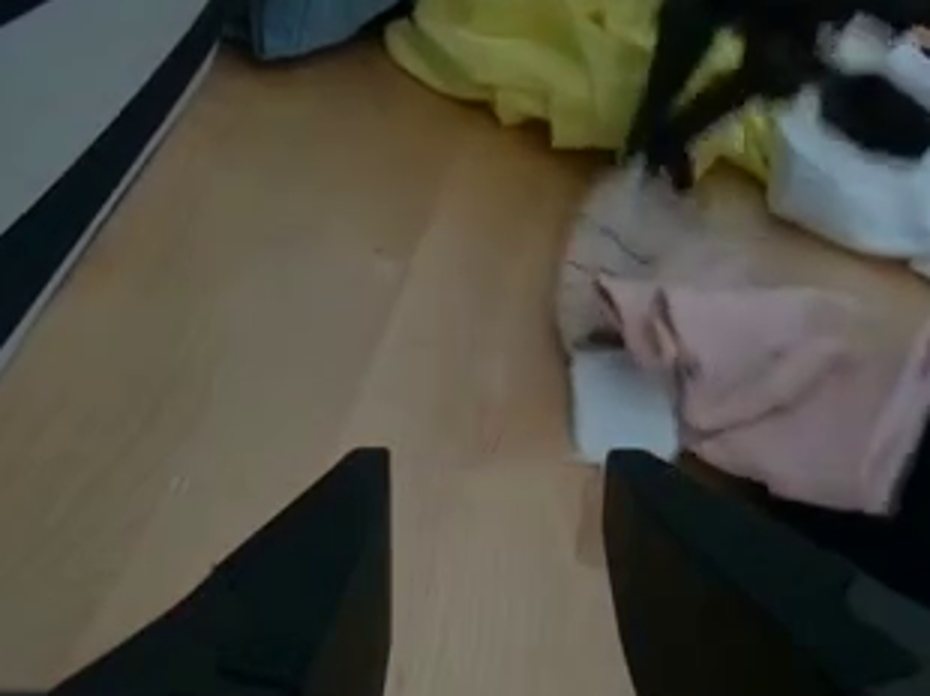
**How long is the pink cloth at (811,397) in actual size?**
11 centimeters.

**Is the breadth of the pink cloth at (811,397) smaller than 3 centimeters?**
No.

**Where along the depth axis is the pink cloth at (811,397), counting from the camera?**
35 centimeters.

